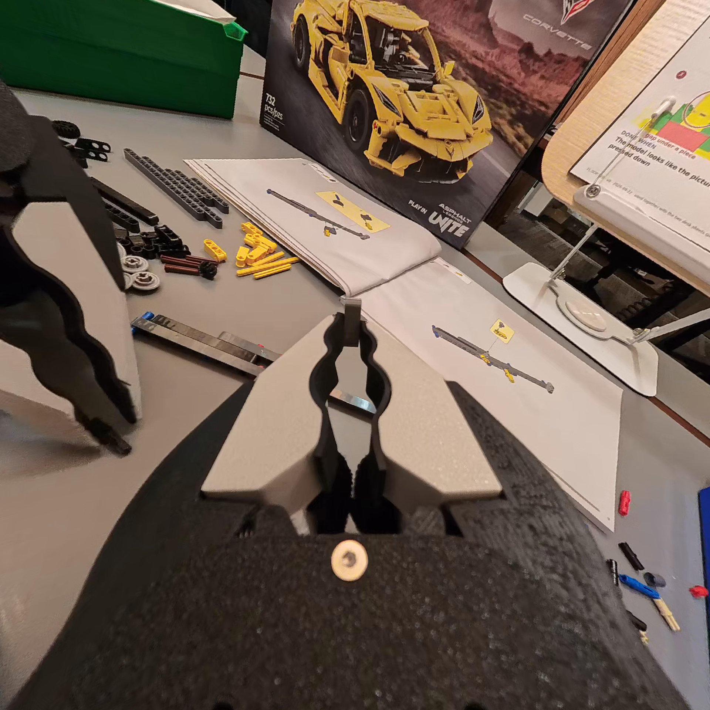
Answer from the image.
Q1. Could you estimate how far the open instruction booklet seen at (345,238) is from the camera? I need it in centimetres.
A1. 34.0cm.

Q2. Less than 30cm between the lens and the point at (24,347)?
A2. Yep.

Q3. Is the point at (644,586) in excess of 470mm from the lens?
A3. Nope.

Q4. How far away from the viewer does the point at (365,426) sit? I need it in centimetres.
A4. 20.3cm.

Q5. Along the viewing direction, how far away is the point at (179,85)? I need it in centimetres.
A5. 38.8cm.

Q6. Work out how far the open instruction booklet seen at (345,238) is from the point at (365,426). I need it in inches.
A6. 9.0in.

